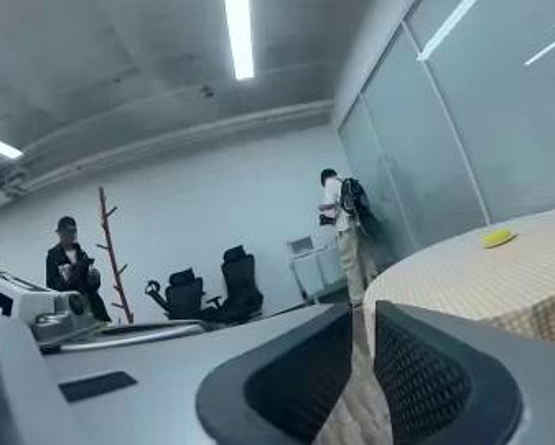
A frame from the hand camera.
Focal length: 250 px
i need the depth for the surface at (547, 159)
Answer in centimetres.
70.6 cm
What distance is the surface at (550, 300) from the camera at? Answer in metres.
0.305 m
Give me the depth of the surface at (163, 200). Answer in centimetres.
371.9 cm
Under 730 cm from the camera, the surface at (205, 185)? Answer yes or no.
yes
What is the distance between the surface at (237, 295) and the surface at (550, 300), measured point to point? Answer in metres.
3.096 m
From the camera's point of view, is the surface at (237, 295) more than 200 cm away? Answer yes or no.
yes
